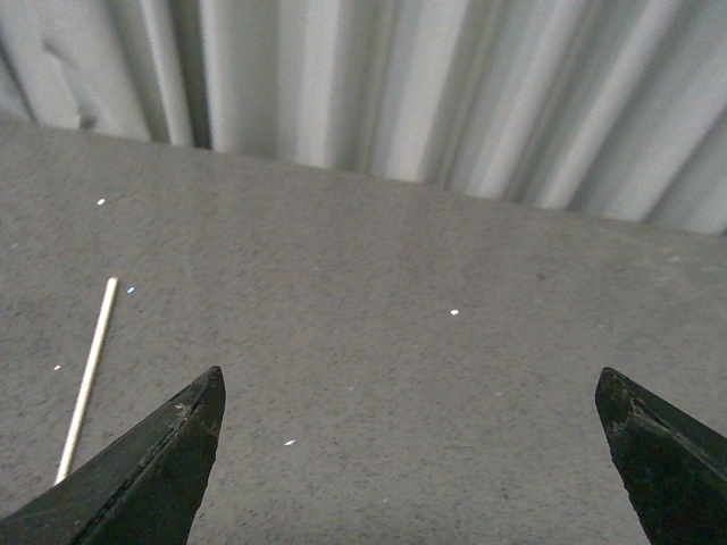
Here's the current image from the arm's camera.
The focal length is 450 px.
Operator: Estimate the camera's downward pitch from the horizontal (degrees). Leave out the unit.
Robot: 43
